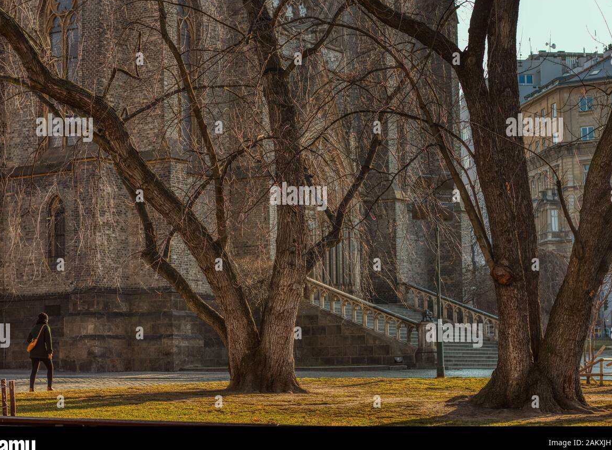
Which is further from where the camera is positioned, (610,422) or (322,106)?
(322,106)

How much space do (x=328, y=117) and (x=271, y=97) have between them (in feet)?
3.42

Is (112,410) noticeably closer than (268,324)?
Yes

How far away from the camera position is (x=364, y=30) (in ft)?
48.5

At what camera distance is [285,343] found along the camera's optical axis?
52.0ft

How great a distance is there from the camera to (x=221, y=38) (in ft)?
94.9

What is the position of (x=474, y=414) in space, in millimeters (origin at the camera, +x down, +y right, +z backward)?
(2512, 2229, -12084)

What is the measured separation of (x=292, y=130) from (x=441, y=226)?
122 inches

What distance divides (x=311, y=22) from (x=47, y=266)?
13471 mm

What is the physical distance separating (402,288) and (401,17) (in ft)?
68.4

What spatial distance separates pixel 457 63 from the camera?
13368 mm

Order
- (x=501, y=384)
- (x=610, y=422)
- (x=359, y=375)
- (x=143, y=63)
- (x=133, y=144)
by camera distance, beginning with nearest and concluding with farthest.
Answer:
(x=610, y=422) < (x=501, y=384) < (x=133, y=144) < (x=359, y=375) < (x=143, y=63)

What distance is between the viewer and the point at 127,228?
28082 mm

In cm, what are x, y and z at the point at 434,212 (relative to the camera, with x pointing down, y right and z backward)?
(-23, 240, -1696)

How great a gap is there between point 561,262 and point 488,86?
40956mm

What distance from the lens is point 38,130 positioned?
2694 centimetres

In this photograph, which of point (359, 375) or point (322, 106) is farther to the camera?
point (359, 375)

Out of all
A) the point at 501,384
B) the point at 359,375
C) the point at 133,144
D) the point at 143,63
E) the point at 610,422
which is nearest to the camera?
the point at 610,422

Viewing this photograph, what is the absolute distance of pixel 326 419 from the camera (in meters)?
11.6

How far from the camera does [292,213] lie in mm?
15685

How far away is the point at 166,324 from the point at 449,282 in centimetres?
1329

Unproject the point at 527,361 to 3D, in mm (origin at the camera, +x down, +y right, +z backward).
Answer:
(1919, 3115, -12831)

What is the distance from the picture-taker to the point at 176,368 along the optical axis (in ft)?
88.1
